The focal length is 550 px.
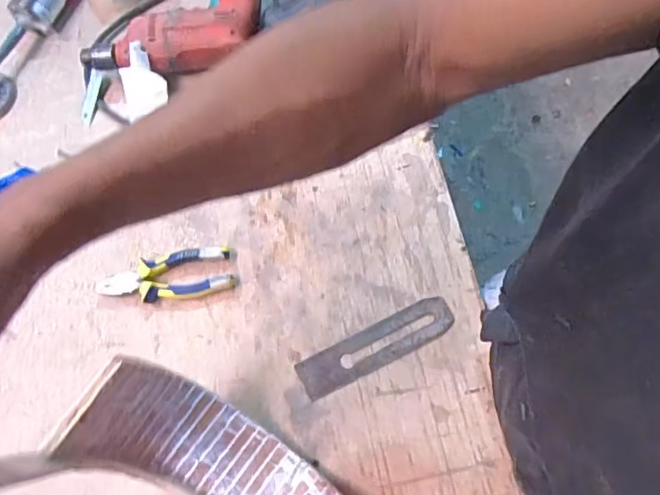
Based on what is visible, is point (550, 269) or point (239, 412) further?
point (239, 412)

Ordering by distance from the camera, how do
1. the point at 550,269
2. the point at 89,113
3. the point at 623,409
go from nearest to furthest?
the point at 623,409, the point at 550,269, the point at 89,113

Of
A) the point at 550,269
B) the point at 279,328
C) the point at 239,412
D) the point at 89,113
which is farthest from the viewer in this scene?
the point at 89,113

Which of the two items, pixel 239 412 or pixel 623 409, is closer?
pixel 623 409

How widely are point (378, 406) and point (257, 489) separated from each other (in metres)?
0.150

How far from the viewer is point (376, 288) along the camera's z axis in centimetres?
62.9

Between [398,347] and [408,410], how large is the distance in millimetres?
66

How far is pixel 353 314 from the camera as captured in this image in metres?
0.620

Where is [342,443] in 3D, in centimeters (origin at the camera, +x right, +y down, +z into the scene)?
(1.3, 20.8, 58.4)

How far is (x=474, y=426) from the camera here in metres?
0.578

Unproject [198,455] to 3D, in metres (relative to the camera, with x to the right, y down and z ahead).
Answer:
(-0.131, 0.208, 0.551)

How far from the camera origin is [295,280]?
24.96 inches

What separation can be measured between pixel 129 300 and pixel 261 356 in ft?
0.543

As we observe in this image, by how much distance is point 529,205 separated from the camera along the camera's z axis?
1.478 m

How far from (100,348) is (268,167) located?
0.404 m

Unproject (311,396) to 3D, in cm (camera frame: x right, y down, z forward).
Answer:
(-2.0, 16.1, 59.5)

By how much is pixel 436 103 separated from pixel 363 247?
1.038ft

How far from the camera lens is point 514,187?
58.11 inches

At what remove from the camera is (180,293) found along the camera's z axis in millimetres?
624

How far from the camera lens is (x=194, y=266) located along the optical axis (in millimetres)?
640

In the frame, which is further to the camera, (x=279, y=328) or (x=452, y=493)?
(x=279, y=328)

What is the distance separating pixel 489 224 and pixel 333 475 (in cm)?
105.0

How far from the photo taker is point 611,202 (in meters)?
0.293
